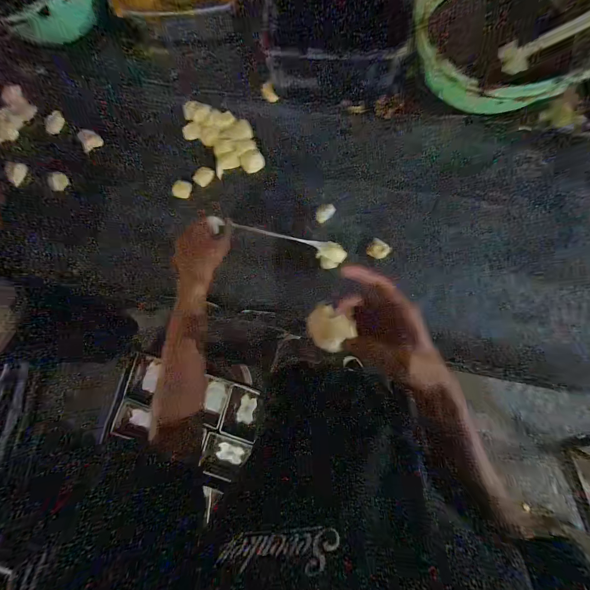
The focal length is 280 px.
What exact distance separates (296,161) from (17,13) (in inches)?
35.26

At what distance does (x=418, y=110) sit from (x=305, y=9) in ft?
1.031

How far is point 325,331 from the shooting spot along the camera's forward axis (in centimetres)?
29.4

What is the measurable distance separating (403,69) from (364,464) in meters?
0.719

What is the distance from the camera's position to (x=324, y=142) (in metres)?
0.636

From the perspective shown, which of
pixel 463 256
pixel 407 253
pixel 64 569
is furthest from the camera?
pixel 407 253

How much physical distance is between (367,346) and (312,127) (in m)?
0.549

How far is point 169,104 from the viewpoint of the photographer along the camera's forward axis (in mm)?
644

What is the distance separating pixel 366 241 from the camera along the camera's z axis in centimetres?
58.9

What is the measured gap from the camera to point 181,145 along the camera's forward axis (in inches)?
25.32

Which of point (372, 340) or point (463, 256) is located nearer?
point (372, 340)

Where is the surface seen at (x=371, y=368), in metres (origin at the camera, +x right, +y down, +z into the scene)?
(0.094, 0.090, 0.341)

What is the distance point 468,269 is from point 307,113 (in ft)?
1.622

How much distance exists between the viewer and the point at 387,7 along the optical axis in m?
0.536

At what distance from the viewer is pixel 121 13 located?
2.030ft

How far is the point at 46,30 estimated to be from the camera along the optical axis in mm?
581

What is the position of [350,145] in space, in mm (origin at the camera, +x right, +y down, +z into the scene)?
(125, -336, 626)

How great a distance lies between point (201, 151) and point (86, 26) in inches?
13.80

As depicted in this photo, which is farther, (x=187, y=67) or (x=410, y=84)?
(x=187, y=67)

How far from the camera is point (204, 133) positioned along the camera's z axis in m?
0.655

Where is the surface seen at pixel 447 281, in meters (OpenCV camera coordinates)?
(0.283, -0.025, 0.514)

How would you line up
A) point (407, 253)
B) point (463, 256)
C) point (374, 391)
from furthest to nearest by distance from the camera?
1. point (407, 253)
2. point (463, 256)
3. point (374, 391)

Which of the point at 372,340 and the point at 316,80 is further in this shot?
the point at 316,80
